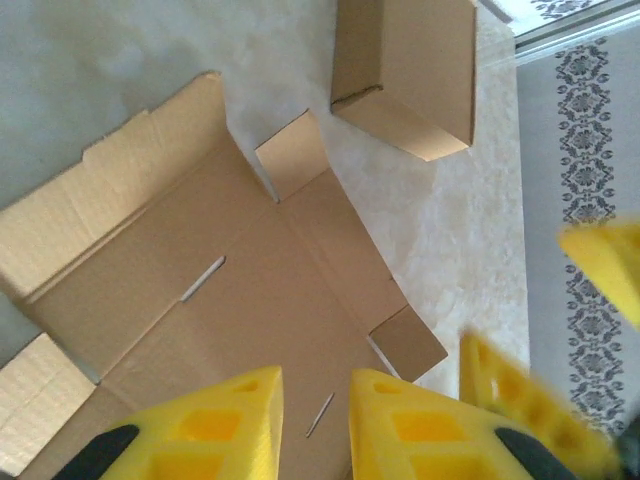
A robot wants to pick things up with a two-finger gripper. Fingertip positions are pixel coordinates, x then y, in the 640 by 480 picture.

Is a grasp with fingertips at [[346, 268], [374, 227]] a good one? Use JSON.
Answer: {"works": true}

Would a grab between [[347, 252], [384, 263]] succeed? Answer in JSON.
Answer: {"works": false, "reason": "slips"}

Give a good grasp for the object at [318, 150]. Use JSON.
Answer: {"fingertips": [[334, 258], [369, 218]]}

